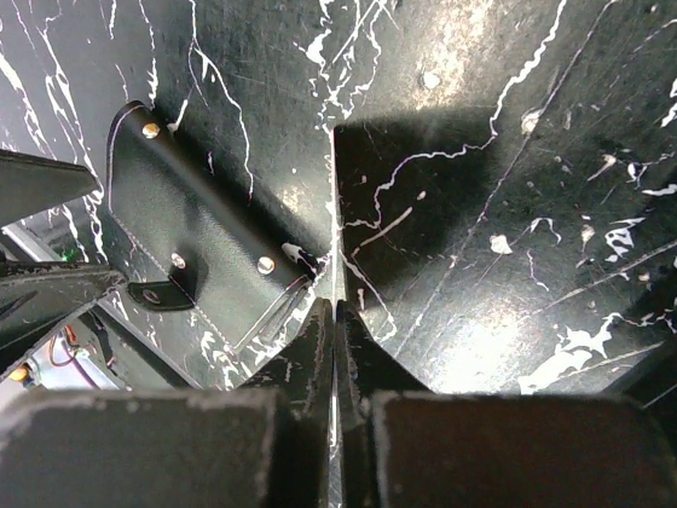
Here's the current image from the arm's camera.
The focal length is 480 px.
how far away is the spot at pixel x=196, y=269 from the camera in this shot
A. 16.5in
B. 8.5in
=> B
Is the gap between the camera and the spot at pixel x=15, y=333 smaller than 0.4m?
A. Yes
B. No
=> A
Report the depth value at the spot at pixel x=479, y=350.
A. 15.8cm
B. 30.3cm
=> A
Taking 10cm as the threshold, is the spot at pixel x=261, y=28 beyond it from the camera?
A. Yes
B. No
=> A
